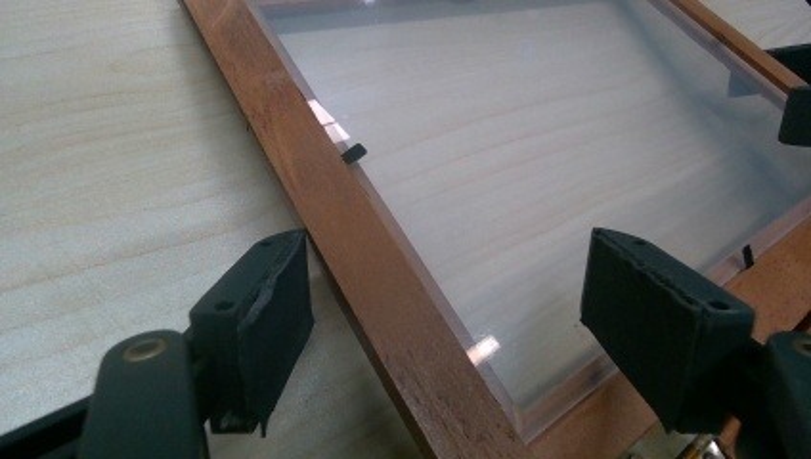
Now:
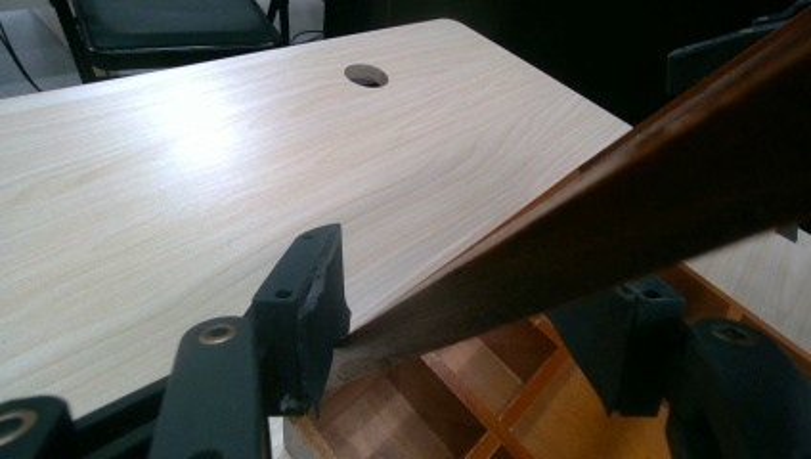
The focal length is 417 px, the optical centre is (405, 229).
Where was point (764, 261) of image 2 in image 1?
out of view
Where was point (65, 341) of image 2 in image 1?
[37, 243]
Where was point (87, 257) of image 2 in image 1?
[99, 78]
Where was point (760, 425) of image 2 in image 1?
on the gripper
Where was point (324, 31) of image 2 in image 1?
out of view
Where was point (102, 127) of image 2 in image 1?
out of view
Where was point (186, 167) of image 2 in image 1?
out of view
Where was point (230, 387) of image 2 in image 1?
on the gripper
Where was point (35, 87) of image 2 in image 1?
out of view
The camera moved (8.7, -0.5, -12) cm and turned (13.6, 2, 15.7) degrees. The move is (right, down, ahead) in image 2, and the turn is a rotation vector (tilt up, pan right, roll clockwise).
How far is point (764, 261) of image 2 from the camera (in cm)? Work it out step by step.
In image 1: out of view, so can't triangulate
Estimated depth: about 39.7 cm
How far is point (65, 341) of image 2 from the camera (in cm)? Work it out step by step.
In image 1: (37, 243)
Lens distortion: small
With the camera's turn undone = (37, 243) rotated by (-13.6, -2, -15.7) degrees = (17, 460)
Shift in y = 460 - 341 = 119 px
Pixels from centre = 460 - 229 = 231 px
Depth = (focal length * move down - pixels from centre * move ahead) / shift = (417 * (-0.5) - 231 * (-12)) / 119 = (-208.5 - (-2772)) / 119 = 2563.5 / 119 = 21.5 cm
